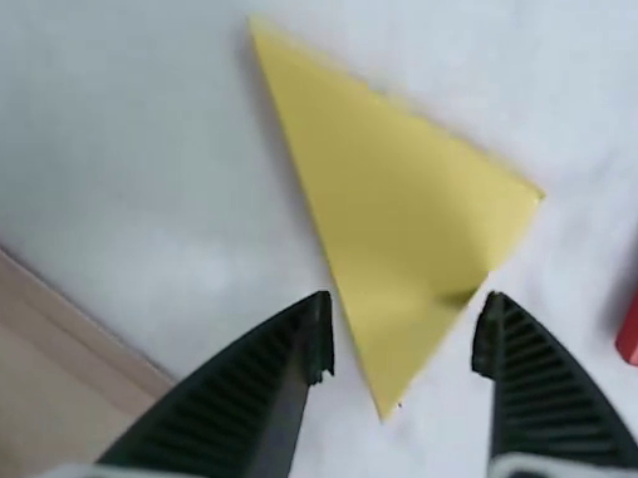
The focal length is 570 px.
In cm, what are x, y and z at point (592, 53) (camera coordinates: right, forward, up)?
(5.6, 11.4, 3.8)

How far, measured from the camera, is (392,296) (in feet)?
0.446

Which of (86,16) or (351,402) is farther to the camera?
(351,402)

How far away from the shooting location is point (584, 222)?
0.420ft

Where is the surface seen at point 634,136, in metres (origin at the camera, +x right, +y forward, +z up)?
(0.067, 0.119, 0.022)

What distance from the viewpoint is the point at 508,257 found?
0.133m

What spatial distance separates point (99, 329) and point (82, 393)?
0.020m

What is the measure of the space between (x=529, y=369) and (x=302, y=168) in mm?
63

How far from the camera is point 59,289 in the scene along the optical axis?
0.495ft

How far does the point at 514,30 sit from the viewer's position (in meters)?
0.114

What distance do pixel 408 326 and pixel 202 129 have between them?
67 mm

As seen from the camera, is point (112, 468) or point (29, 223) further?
point (29, 223)

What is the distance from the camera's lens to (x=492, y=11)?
113 mm

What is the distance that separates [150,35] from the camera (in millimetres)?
122

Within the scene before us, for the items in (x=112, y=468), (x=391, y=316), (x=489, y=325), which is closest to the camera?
(x=112, y=468)

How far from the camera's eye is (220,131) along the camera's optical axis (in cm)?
12.9

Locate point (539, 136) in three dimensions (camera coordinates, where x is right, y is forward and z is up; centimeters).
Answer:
(4.8, 12.1, 2.2)

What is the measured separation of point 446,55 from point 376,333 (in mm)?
67

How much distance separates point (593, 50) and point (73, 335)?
13.9 centimetres

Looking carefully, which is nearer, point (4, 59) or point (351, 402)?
point (4, 59)

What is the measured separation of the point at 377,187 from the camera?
0.128 m

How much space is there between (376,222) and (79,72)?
0.242 ft

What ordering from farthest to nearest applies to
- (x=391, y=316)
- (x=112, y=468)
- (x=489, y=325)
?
(x=391, y=316)
(x=489, y=325)
(x=112, y=468)
